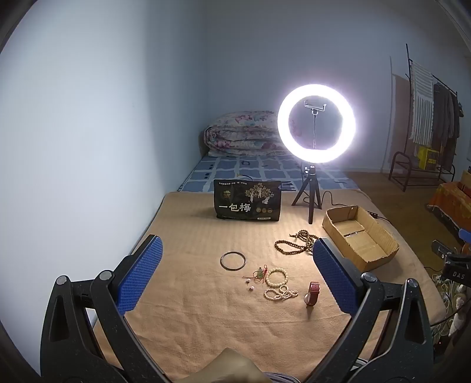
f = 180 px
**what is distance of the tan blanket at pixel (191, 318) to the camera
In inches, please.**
Close to 12.4 in.

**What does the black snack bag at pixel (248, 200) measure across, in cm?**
About 14.4 cm across.

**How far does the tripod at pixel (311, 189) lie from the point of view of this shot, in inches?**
Looks like 24.1 in.

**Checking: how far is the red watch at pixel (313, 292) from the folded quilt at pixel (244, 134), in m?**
About 1.167 m, straight-line.

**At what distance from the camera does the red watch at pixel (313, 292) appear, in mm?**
The red watch at pixel (313, 292) sits about 313 mm away.

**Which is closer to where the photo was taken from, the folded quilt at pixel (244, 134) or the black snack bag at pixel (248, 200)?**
The black snack bag sits closer.

